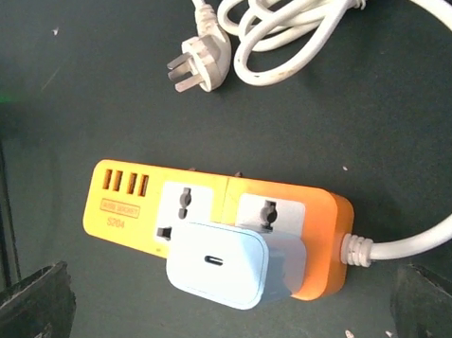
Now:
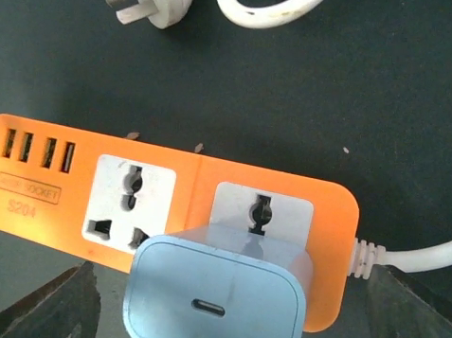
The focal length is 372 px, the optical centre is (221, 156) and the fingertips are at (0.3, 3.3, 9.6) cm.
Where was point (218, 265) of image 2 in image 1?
[219, 233]
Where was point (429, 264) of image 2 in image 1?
[408, 250]
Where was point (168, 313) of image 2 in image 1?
[192, 266]
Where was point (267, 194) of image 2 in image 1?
[273, 200]
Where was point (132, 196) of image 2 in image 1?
[185, 209]
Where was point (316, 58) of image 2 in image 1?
[320, 101]
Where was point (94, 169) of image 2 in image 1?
[160, 192]
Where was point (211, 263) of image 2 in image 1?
[216, 233]
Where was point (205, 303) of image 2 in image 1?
[213, 258]
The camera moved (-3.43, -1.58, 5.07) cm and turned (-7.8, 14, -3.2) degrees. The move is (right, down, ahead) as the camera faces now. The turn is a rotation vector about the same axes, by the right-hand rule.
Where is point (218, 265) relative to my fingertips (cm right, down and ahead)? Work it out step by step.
In image 1: (219, 233)
Lens distortion: small
Corrected for the turn = (219, 233) rotated by (7.8, -14, 3.2) degrees = (124, 180)
Disparity in x = 124 − 218 = -94 px
Pixels from centre = 124 − 221 = -97 px
Depth = (focal length × move right − pixels from centre × move ahead) ÷ disparity = (372 × (-3.43) − (-97) × 5.07) ÷ (-94) = (-1275.96 − (-491.79)) ÷ (-94) = -784.17 ÷ (-94) = 8.3 cm
Right of the camera = (x − centre x) × depth ÷ focal length = (218 − 221) × 8.3 ÷ 372 = -0.1 cm
Down from the camera = (y − centre y) × depth ÷ focal length = (265 − 156) × 8.3 ÷ 372 = 2.4 cm
Offset = (right, down, depth) − fingertips = (-0.1, 2.4, 8.3) − (0.3, 3.3, 9.6) = (-0.4, -0.9, -1.3) cm
If I closed now, would that point be between the fingertips? maybe
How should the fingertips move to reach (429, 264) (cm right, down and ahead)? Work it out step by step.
In image 1: (408, 250)
Lens distortion: small
Corrected for the turn = (408, 250) rotated by (7.8, -14, 3.2) degrees = (298, 199)
Disparity in x = 298 − 429 = -131 px
Pixels from centre = 298 − 221 = 77 px
Depth = (focal length × move right − pixels from centre × move ahead) ÷ disparity = (372 × (-3.43) − 77 × 5.07) ÷ (-131) = (-1275.96 − 390.39) ÷ (-131) = -1666.35 ÷ (-131) = 12.7 cm
Right of the camera = (x − centre x) × depth ÷ focal length = (429 − 221) × 12.7 ÷ 372 = 7.1 cm
Down from the camera = (y − centre y) × depth ÷ focal length = (264 − 156) × 12.7 ÷ 372 = 3.7 cm
Offset = (right, down, depth) − fingertips = (7.1, 3.7, 12.7) − (0.3, 3.3, 9.6) = (6.8, 0.4, 3.1) cm
If I closed now, would that point be between the fingertips? no
